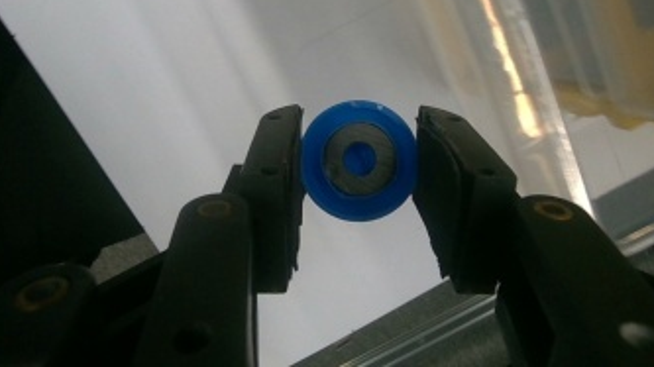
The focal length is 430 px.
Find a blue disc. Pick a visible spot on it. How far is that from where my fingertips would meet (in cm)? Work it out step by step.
Where the fingertips would meet: at (358, 164), depth ≈ 11.2 cm
Blue disc: at (358, 142), depth ≈ 9.0 cm
Ahead = object depth - fingertip depth = 9.0 - 11.2 = -2.2 cm
Right of the fingertips ≈ -0.2 cm
Down from the fingertips ≈ -0.6 cm
Distance = √(ahead² + right² + down²) = √((-2.2)² + (-0.2)² + (-0.6)²) = 2.3 cm
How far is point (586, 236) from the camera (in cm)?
6.6
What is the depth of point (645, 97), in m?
0.19
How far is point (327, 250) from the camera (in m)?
0.43
